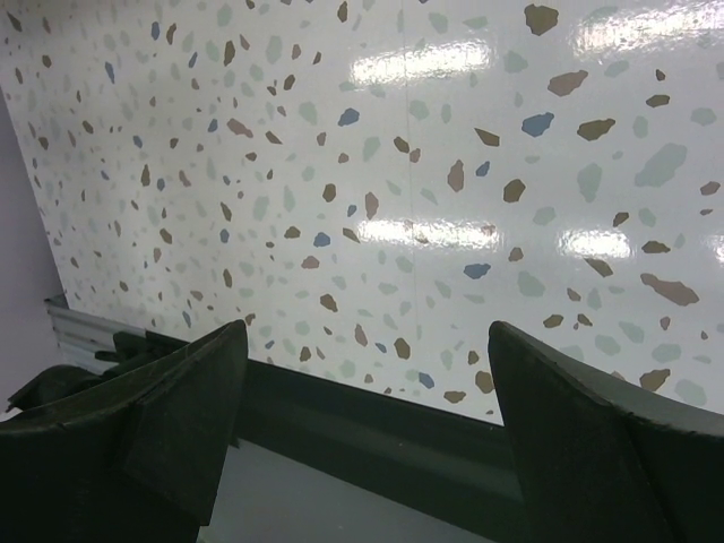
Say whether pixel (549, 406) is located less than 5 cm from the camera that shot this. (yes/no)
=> No
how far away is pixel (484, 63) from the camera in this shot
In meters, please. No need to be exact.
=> Approx. 0.27 m
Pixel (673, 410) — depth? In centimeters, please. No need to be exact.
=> Approx. 8 cm
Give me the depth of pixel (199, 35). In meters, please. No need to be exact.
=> Approx. 0.38 m
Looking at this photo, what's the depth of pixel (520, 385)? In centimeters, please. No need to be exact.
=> Approx. 12 cm
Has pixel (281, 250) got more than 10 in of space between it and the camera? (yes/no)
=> Yes
